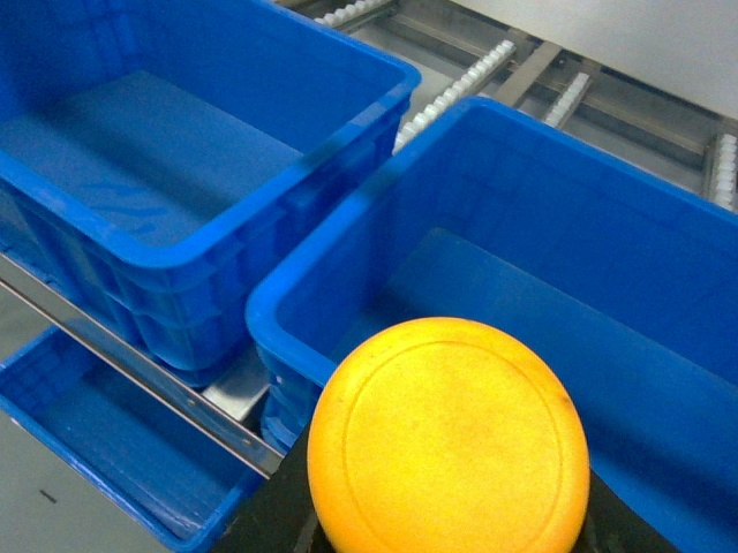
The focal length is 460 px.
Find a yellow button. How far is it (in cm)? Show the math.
Position in the image: (450, 432)
Endpoints: (309, 434), (584, 434)
Span in pixels = 584 − 309 = 275 px
Physical span ≈ 4.1 cm
Depth = focal length × physical span ÷ span in pixels = 460 × 4.1 ÷ 275 = 6.9 cm
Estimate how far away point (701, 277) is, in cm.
40.8
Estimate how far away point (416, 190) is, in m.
0.386
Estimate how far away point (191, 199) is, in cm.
50.3
